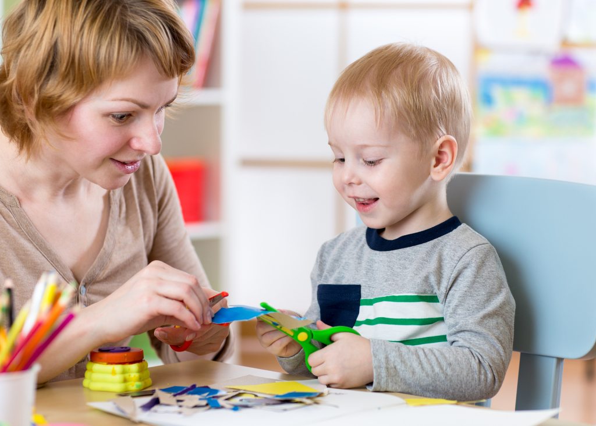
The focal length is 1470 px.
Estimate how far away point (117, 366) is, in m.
1.262
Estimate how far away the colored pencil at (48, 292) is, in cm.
106.0
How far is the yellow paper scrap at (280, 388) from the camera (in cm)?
125.2
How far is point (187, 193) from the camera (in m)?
2.673
